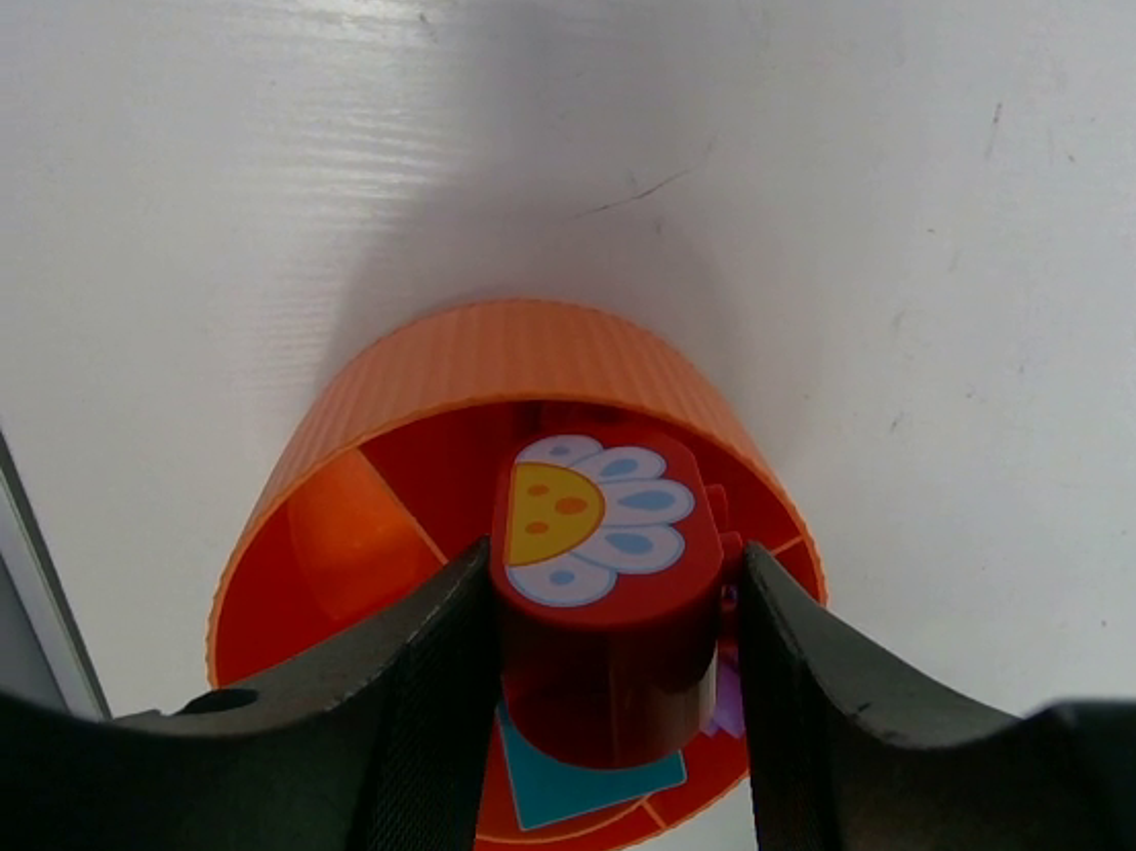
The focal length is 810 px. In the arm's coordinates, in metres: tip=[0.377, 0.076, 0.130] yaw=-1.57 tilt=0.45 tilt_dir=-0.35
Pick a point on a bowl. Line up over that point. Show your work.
Bowl: pixel (474, 370)
Spot straight below the gripper: (621, 551)
Gap right in the picture: about -0.028 m
Gap up in the picture: about 0.017 m
Picture right, in the arm's axes = (cos(yaw), sin(yaw)) = (cos(-1.57), sin(-1.57)) = (0.001, -1.000)
Picture up, in the arm's axes = (-sin(yaw), cos(yaw)) = (1.000, 0.001)
Move = gap right * picture right + gap up * picture up = -0.028 * (0.001, -1.000) + 0.017 * (1.000, 0.001) = (0.017, 0.028) m
Goal = tip + move = (0.377, 0.076) + (0.017, 0.028) = (0.394, 0.104) m
Distance to move = sqrt(0.017^2 + 0.028^2) = 0.033 m
Already lined up (within 0.02 m)? 0.033 >= 0.02, so no
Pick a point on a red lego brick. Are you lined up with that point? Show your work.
Red lego brick: pixel (618, 677)
Spot straight below the gripper: (621, 551)
Gap right in the picture: about -0.004 m
Gap up in the picture: about -0.004 m
Picture right, in the arm's axes = (cos(yaw), sin(yaw)) = (cos(-1.57), sin(-1.57)) = (0.001, -1.000)
Picture up, in the arm's axes = (-sin(yaw), cos(yaw)) = (1.000, 0.001)
Move = gap right * picture right + gap up * picture up = -0.004 * (0.001, -1.000) + (-0.004) * (1.000, 0.001) = (-0.004, 0.004) m
Goal = tip + move = (0.377, 0.076) + (-0.004, 0.004) = (0.373, 0.080) m
Distance to move = sqrt((-0.004)^2 + 0.004^2) = 0.006 m
Lined up (within 0.02 m)? 0.006 < 0.02, so yes
